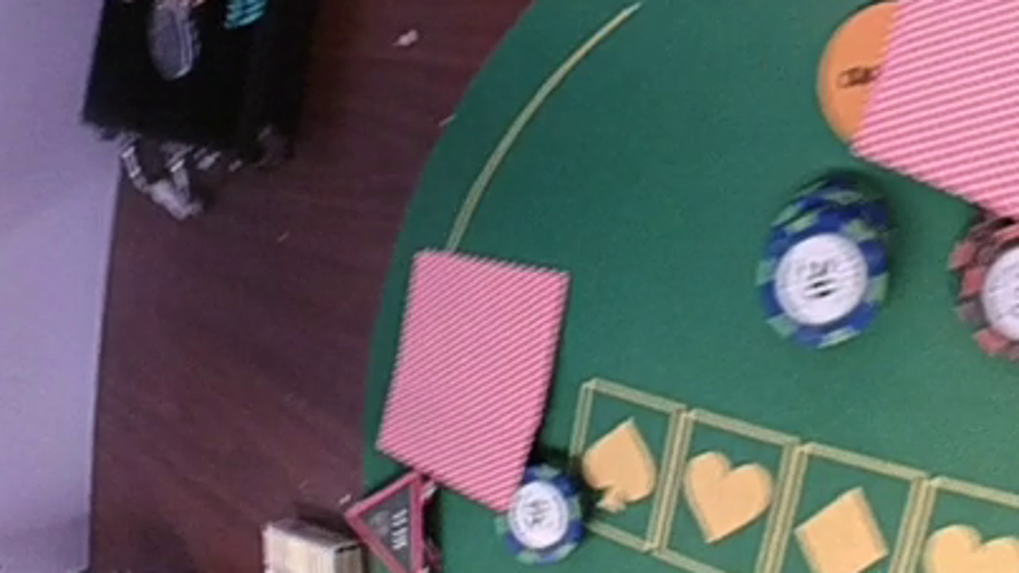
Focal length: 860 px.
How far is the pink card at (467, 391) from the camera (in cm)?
36.8
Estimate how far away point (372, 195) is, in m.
0.427
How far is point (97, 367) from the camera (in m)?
0.733
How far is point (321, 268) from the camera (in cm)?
45.0
